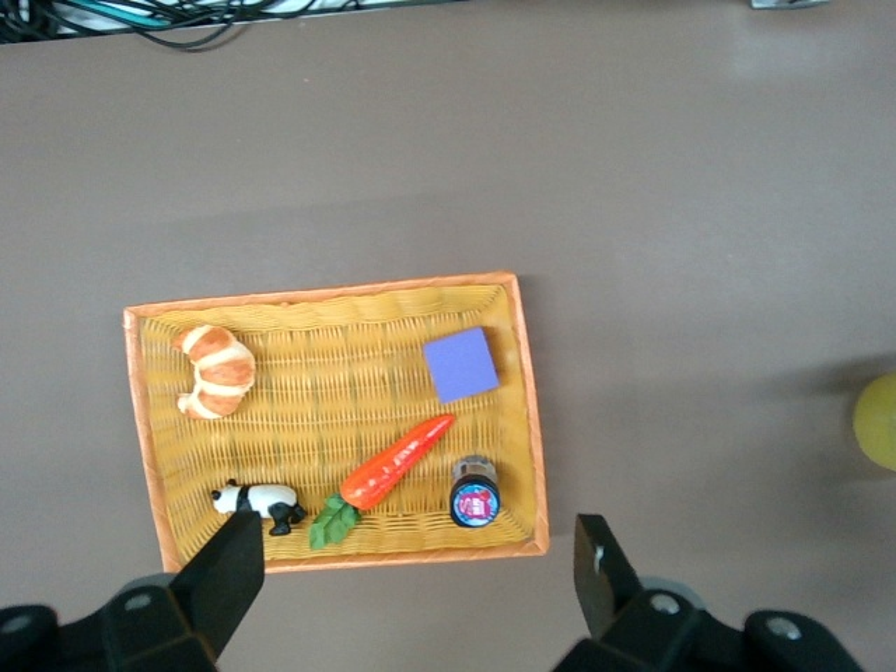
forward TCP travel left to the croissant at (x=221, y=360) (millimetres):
388
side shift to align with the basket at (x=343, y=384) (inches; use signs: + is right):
-4.3
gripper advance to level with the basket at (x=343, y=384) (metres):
0.432
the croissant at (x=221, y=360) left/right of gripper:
left
